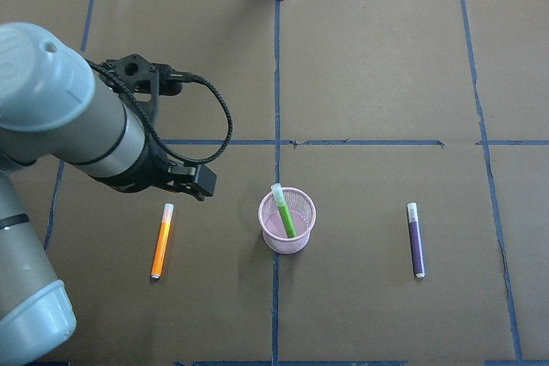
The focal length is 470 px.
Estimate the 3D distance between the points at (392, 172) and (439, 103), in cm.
18.4
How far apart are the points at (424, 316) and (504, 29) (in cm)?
63.4
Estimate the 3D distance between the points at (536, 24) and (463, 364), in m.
0.723
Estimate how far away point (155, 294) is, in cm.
79.4
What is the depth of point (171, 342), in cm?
76.6
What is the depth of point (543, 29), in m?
0.991
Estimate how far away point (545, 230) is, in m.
0.842
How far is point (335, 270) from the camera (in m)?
0.811
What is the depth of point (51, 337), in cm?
36.7
